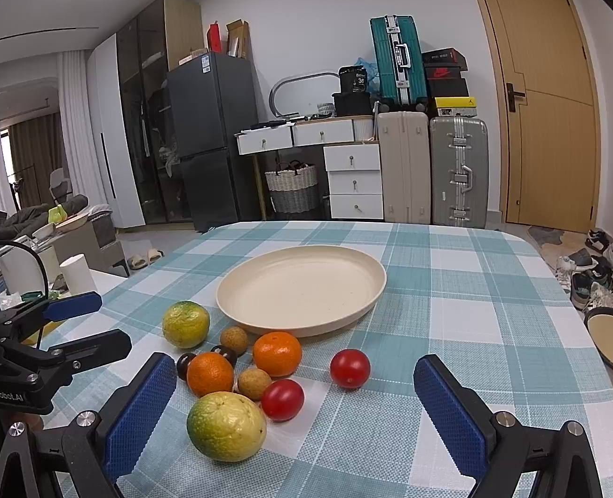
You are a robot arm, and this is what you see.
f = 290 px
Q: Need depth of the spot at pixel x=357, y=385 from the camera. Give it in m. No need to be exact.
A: 0.2 metres
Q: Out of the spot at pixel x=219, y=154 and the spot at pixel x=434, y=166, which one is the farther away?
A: The spot at pixel x=219, y=154
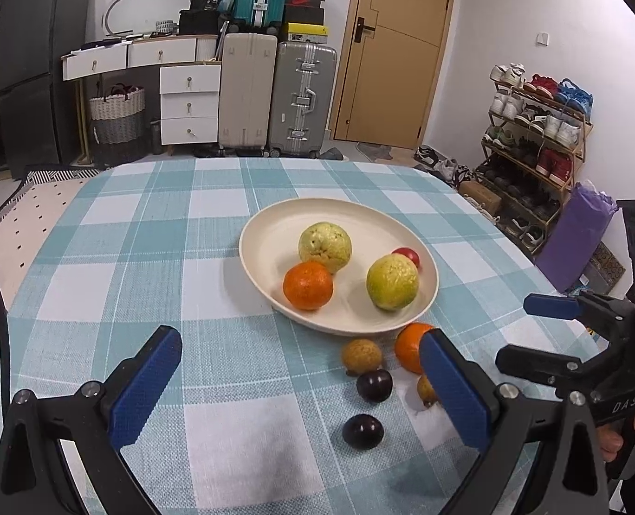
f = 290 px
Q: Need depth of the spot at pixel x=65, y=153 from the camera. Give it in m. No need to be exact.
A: 1.2 metres
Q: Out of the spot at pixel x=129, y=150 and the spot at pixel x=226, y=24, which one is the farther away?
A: The spot at pixel x=129, y=150
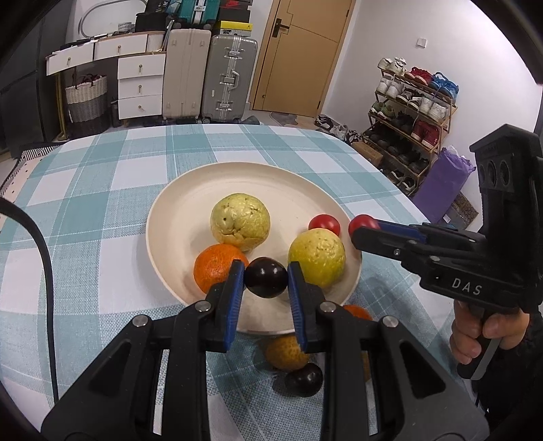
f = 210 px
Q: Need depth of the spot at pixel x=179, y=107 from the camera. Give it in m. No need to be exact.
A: 1.3 metres
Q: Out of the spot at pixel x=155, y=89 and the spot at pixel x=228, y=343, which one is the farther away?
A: The spot at pixel x=155, y=89
